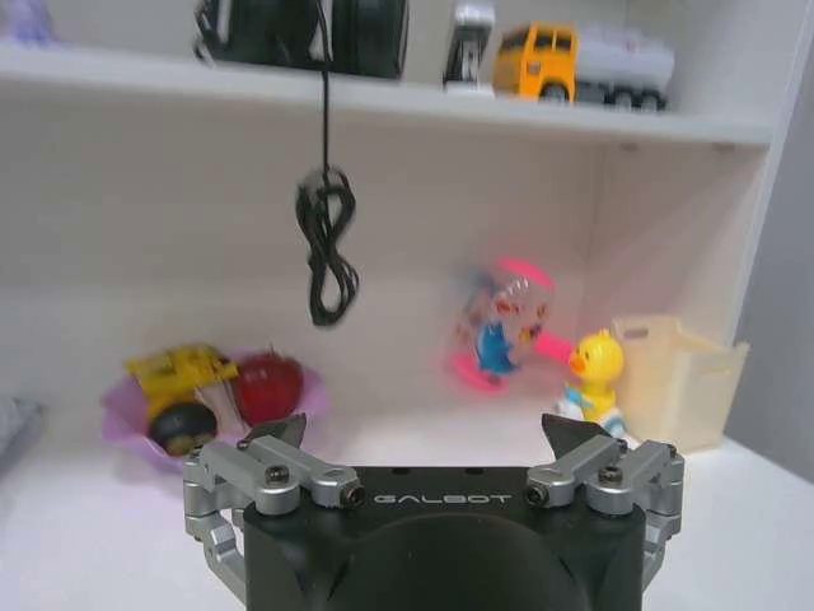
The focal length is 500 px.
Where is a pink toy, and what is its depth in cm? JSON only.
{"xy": [504, 323], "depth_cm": 62.3}
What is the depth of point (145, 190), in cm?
53.0
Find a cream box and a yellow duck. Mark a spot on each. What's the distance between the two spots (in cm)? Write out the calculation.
Cream box: at (673, 374), depth ≈ 50.5 cm
Yellow duck: at (594, 372), depth ≈ 53.8 cm
Offset in the image plane ≈ 6.8 cm
Depth offset = 53.8 - 50.5 = 3.3 cm
Distance = sqrt(offset in the image plane^2 + depth offset^2) = sqrt(6.8^2 + 3.3^2) = 7.6 cm
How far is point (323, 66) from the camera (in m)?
0.35
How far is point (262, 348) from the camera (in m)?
0.63
